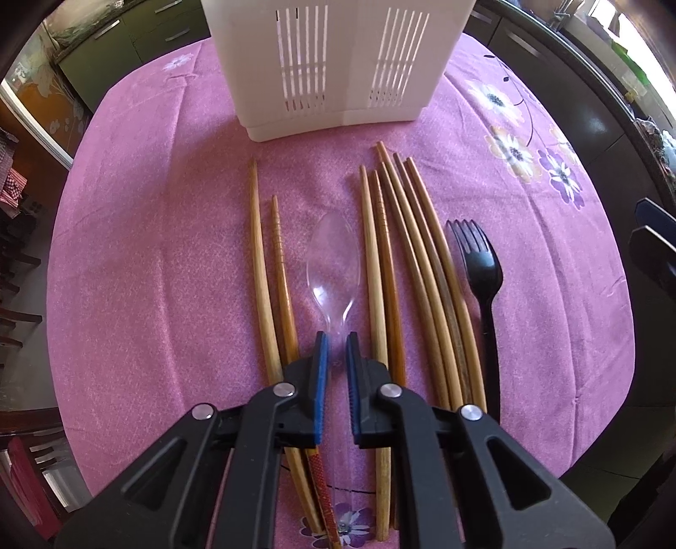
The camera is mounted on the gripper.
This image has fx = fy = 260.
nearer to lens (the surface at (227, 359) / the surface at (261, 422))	the surface at (261, 422)
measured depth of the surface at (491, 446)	5.1cm
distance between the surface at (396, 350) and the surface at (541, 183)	19.9cm
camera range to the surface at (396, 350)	12.6cm
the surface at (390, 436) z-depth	6.5cm
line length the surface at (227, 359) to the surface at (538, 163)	29.6cm
